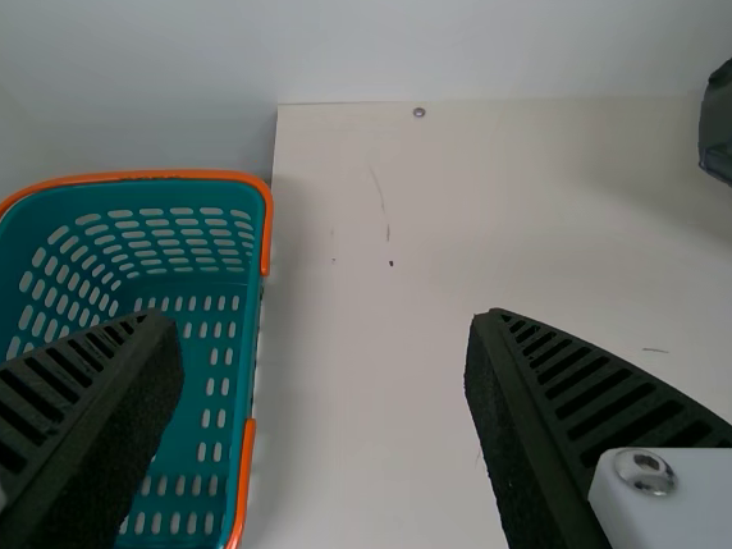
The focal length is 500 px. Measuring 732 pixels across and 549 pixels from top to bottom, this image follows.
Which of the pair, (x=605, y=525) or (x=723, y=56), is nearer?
(x=605, y=525)

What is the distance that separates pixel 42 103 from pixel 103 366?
2.101 feet

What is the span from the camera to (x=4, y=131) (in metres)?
0.577

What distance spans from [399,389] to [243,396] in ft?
0.450

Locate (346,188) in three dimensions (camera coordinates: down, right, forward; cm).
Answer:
(-9.3, -2.2, 54.2)

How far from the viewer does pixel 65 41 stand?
0.520 meters

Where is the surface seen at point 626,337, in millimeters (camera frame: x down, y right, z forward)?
(58, 240, 460)

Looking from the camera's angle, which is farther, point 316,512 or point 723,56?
point 723,56

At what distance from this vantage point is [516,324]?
0.367 ft

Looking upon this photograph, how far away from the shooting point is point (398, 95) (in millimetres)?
594

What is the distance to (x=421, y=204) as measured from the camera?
20.91 inches

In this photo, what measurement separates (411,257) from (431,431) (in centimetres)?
17.0

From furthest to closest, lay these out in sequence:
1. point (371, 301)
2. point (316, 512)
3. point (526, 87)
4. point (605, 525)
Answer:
point (526, 87), point (371, 301), point (316, 512), point (605, 525)

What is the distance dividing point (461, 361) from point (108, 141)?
534 mm

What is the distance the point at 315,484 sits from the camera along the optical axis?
405 mm

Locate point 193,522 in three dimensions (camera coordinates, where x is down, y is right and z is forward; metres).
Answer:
(0.247, -0.171, 0.489)

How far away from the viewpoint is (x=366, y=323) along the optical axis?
0.470 m

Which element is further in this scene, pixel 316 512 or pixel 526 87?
pixel 526 87

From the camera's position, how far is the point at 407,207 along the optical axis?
53.0 centimetres

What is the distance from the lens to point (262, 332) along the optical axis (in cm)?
46.7

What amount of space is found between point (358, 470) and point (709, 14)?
0.564 m

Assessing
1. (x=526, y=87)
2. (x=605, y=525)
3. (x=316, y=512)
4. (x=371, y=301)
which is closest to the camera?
(x=605, y=525)

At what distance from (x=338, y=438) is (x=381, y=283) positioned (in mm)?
152
